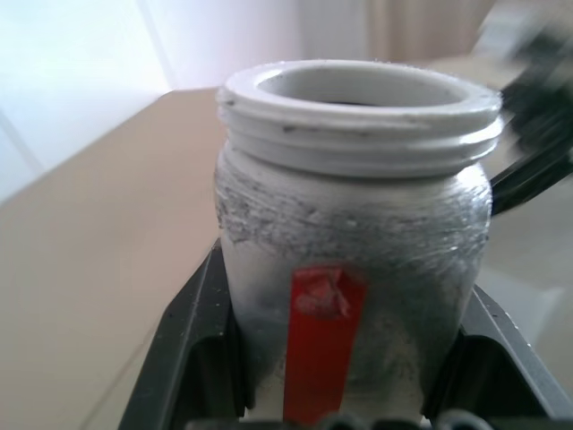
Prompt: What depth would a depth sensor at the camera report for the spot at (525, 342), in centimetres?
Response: 6.0

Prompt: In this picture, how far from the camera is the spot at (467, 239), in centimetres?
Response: 5.7

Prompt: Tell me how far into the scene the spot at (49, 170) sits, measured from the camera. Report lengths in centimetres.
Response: 59.0

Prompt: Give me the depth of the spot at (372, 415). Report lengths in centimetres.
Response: 6.4

